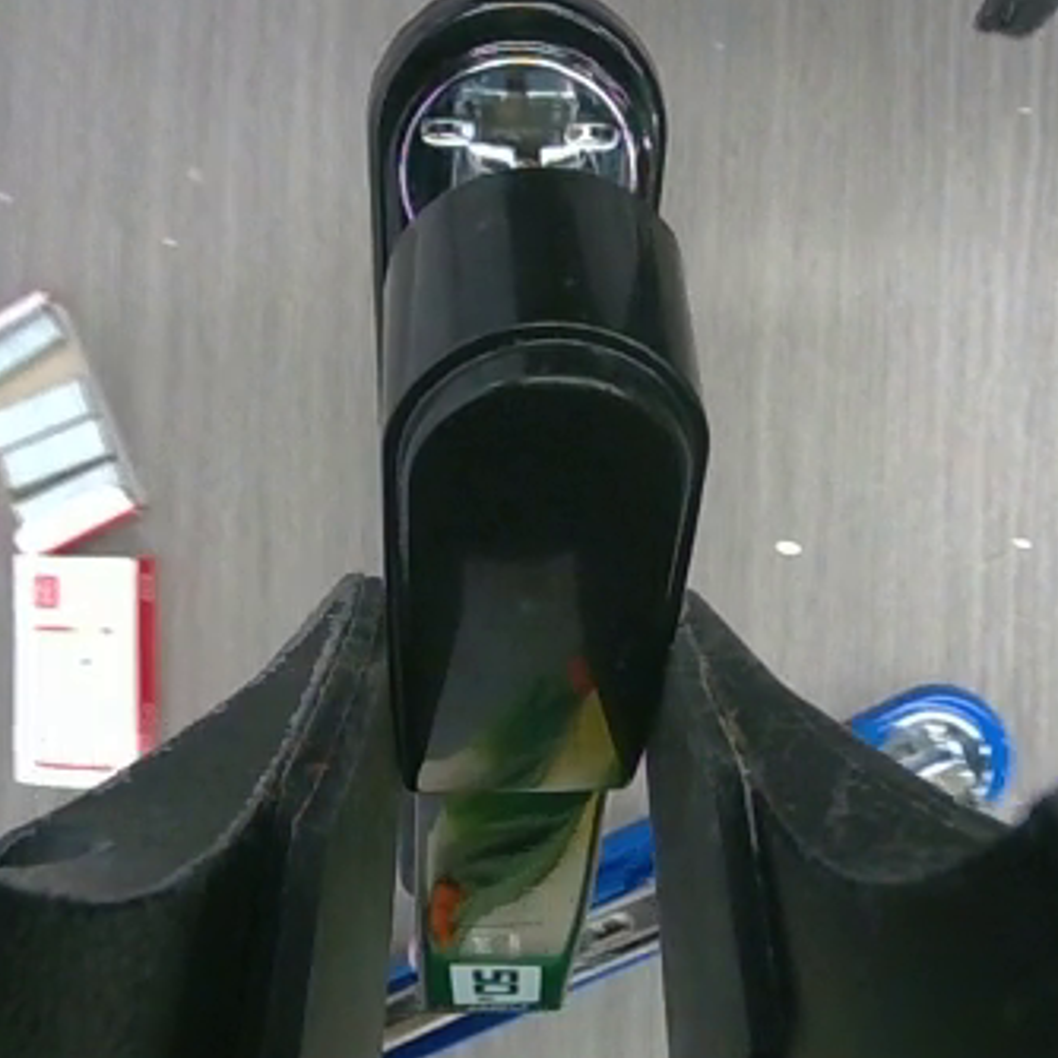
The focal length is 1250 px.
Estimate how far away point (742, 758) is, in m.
0.091
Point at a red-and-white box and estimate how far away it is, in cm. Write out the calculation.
Location: (87, 714)
Edge pixels: (14, 671), (153, 671)
Apparent span = 153 − 14 = 139 px
Actual span ≈ 4.3 cm
Depth = focal length × actual span / apparent span = 1250 × 4.3 / 139 = 38.7 cm
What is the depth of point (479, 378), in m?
0.097
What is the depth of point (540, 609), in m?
0.113
